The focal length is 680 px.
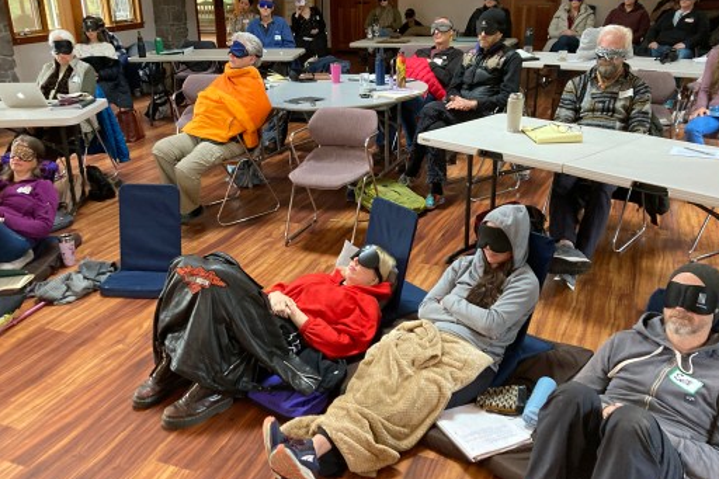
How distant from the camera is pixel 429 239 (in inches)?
182

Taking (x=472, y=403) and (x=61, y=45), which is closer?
(x=472, y=403)

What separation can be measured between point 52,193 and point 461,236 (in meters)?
2.65

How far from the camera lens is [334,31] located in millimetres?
12454

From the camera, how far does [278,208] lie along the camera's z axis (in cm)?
526

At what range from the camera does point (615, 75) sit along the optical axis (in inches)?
161

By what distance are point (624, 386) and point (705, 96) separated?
3502 mm

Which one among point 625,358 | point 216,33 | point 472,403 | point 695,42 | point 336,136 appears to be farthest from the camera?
point 216,33

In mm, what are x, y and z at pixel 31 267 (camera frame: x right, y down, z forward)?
(-1979, 170, 4038)

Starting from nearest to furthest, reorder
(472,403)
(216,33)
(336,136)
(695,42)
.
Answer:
1. (472,403)
2. (336,136)
3. (695,42)
4. (216,33)

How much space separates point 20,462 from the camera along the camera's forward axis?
260cm

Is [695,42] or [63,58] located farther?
[695,42]

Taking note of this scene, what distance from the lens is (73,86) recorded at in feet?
17.7

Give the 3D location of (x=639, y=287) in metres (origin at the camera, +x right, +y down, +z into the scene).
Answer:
(1.59, 0.27, 3.89)

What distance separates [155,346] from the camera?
290 cm

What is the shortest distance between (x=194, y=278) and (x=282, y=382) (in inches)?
22.6

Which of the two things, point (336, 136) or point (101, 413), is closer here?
point (101, 413)

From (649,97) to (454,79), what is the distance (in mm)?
1600

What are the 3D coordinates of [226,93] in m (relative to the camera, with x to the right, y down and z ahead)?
(-0.97, -1.07, 4.92)

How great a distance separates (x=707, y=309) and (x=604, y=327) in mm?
1374

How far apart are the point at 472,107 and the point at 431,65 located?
0.92m

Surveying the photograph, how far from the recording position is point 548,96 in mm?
9535

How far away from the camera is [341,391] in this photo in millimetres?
2769
